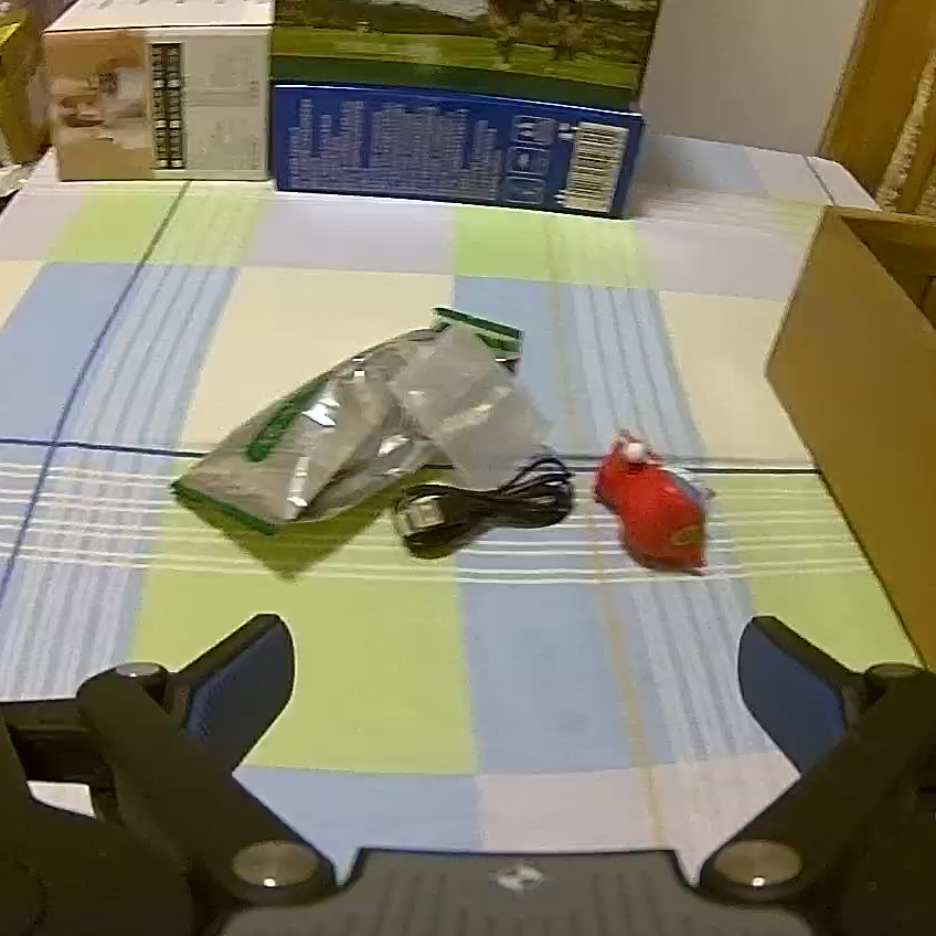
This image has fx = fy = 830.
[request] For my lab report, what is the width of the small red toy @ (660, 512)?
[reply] about 4.4 centimetres
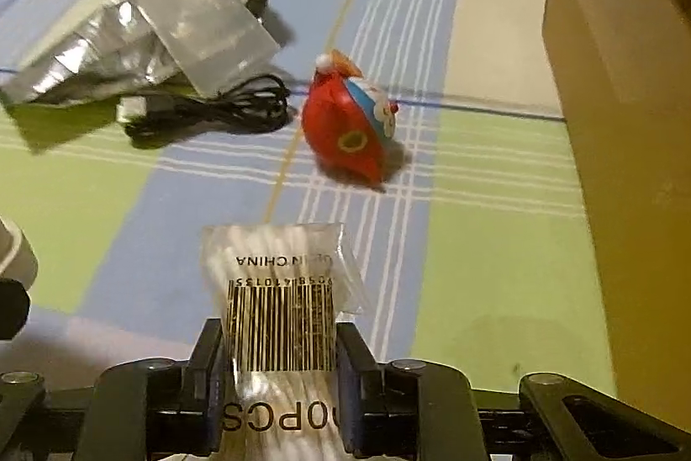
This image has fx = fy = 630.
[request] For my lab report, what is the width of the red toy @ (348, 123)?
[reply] about 4.5 centimetres
